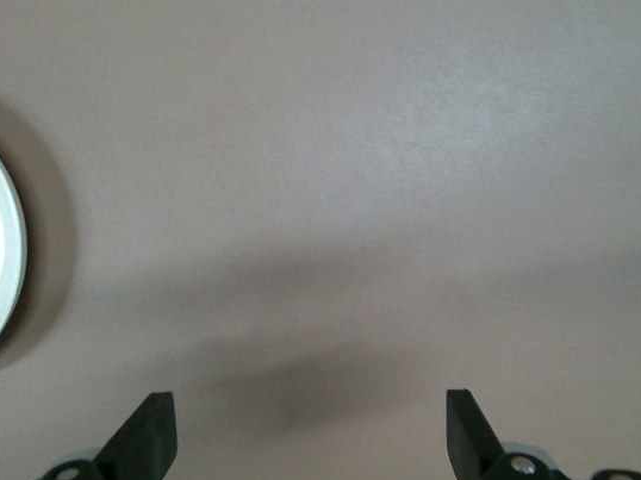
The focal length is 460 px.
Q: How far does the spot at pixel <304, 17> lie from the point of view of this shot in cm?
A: Approximately 27 centimetres.
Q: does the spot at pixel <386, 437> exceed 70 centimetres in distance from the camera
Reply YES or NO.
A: NO.
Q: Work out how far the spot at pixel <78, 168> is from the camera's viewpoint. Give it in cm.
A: About 29 centimetres from the camera.
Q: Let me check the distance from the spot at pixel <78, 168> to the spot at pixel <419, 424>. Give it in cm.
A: The distance is about 27 centimetres.
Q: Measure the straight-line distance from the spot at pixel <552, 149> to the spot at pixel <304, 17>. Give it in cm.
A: The distance is about 17 centimetres.
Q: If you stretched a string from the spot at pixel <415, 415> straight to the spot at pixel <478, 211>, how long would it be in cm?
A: 13 centimetres or so.
